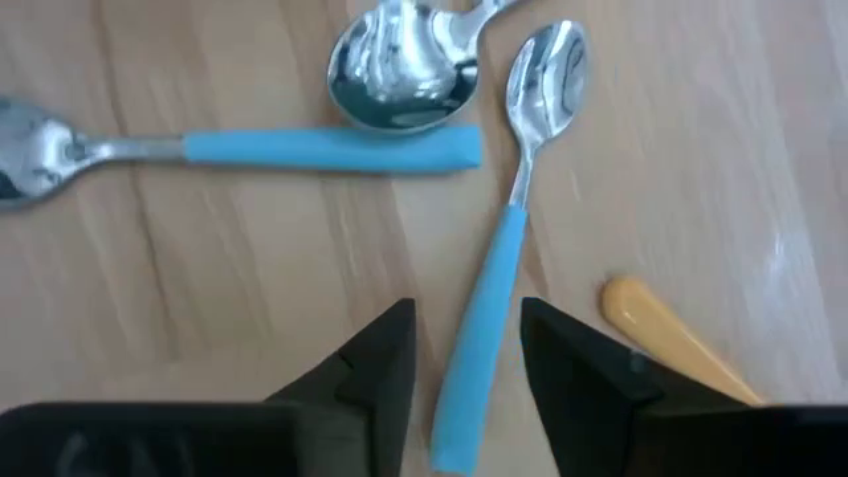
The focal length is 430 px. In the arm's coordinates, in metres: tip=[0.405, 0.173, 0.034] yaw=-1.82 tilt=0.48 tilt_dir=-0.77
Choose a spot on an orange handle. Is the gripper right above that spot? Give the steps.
Orange handle: at (637, 313)
Going straight down, the gripper lands at: (432, 301)
Gap right in the image: about 0.078 m
Gap up in the image: about -0.006 m
Image right, in the arm's axes = (cos(yaw), sin(yaw)) = (cos(-1.82), sin(-1.82)) = (-0.247, -0.969)
Image up, in the arm's axes = (-sin(yaw), cos(yaw)) = (0.969, -0.247)
Move = gap right * image right + gap up * image up = 0.078 * (-0.247, -0.969) + (-0.006) * (0.969, -0.247) = (-0.025, -0.074) m
Target = tip + move = (0.405, 0.173) + (-0.025, -0.074) = (0.380, 0.099) m
Length of the move = sqrt((-0.025)^2 + (-0.074)^2) = 0.078 m
Lined up (within 0.02 m)? 0.078 >= 0.02, so no
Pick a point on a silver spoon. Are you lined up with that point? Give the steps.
Silver spoon: at (549, 73)
Going straight down, the gripper lands at: (432, 301)
Gap right in the image: about 0.040 m
Gap up in the image: about 0.078 m
Image right, in the arm's axes = (cos(yaw), sin(yaw)) = (cos(-1.82), sin(-1.82)) = (-0.247, -0.969)
Image up, in the arm's axes = (-sin(yaw), cos(yaw)) = (0.969, -0.247)
Move = gap right * image right + gap up * image up = 0.040 * (-0.247, -0.969) + 0.078 * (0.969, -0.247) = (0.066, -0.058) m
Target = tip + move = (0.405, 0.173) + (0.066, -0.058) = (0.471, 0.115) m
Length of the move = sqrt(0.066^2 + (-0.058)^2) = 0.088 m
Lined up (within 0.02 m)? 0.088 >= 0.02, so no
